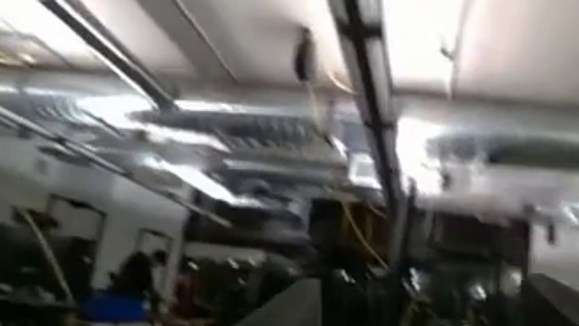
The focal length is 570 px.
If I'm looking through this camera, how far away is pixel (548, 238)?
Answer:
Approx. 5.12 m.
Depth reading at pixel (153, 83)?
Answer:
Approx. 4.81 m.
What is the distance between the camera and pixel (173, 184)?
Answer:
Approx. 6.13 m.
Camera distance of pixel (256, 85)?
Answer:
Approx. 4.91 m.
In this photo, does pixel (375, 97) lie less than 2 m from the point the shot was taken from? (Y/N)
Answer:
N.
I need the actual distance from pixel (375, 97) to pixel (256, 85), not the on-screen one.
Answer:
Approx. 2.04 m.
depth from camera for pixel (29, 85)
Answer:
Approx. 5.02 m.
How distant is pixel (548, 238) from pixel (29, 85)?
Answer:
Approx. 4.77 m.
